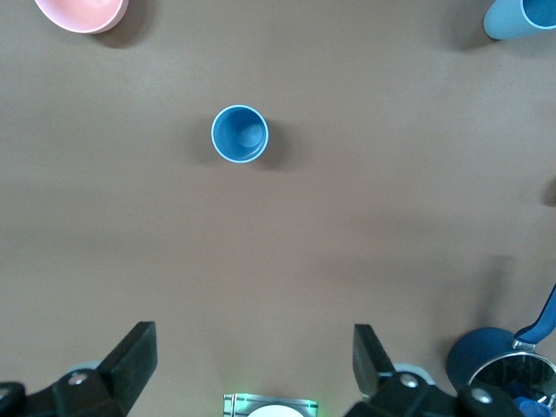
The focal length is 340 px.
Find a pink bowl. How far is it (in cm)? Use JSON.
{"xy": [82, 13], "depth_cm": 50.7}
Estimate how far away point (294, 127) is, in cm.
56.1
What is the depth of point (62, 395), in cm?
9.7
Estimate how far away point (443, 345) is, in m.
0.658
